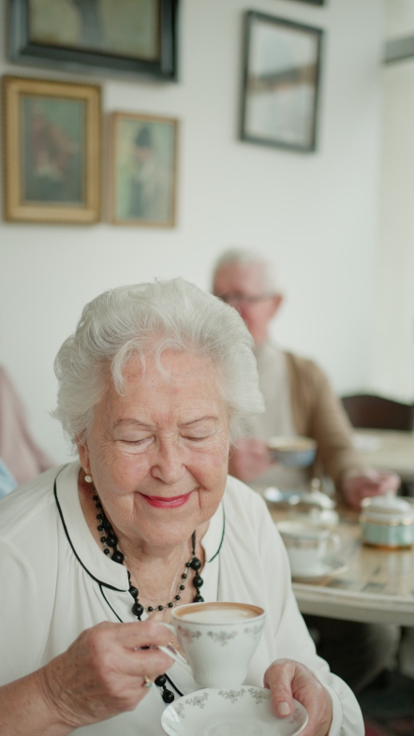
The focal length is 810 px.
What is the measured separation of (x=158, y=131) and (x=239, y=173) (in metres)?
0.56

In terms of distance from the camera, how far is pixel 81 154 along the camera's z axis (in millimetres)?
3428

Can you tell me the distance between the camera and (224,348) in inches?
48.5

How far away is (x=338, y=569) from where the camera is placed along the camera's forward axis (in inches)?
70.6

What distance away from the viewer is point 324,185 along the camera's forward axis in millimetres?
4473

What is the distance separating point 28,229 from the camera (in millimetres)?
3338

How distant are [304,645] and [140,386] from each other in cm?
55

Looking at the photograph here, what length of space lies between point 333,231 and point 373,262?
0.38m

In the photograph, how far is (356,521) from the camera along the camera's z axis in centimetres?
227

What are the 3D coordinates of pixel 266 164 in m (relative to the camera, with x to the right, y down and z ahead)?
(0.30, -1.04, 4.20)

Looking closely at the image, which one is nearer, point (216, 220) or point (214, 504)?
point (214, 504)

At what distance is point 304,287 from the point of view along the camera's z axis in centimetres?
444

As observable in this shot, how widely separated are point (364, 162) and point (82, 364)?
379 cm

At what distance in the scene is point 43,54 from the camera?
127 inches

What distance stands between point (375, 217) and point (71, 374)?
3818 mm

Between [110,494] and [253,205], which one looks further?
[253,205]

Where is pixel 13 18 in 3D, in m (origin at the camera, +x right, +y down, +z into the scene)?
(-0.74, -1.34, 3.11)

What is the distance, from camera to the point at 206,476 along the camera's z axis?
120cm

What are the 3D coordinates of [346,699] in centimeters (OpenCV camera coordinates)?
(22, 53, 130)

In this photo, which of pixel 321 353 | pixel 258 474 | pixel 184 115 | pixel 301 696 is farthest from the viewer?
pixel 321 353

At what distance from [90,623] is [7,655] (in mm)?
131

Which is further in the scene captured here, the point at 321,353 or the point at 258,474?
the point at 321,353

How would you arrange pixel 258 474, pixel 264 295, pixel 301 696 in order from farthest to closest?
1. pixel 264 295
2. pixel 258 474
3. pixel 301 696
